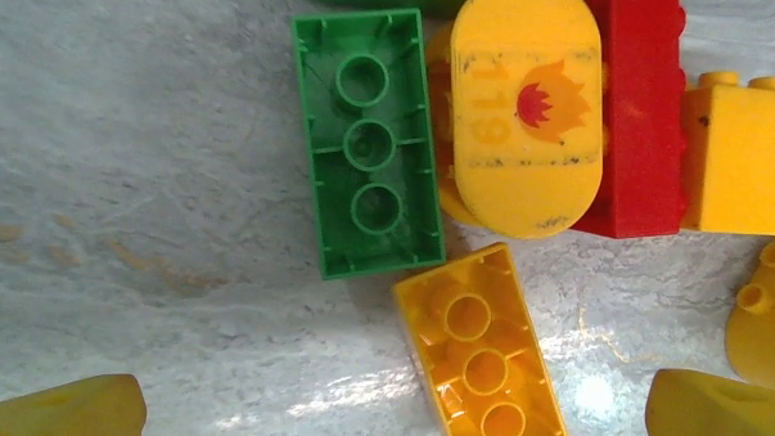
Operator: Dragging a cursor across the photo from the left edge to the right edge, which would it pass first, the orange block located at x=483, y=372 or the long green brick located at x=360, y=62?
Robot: the long green brick
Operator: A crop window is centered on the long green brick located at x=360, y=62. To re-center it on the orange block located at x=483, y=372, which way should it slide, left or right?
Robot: right
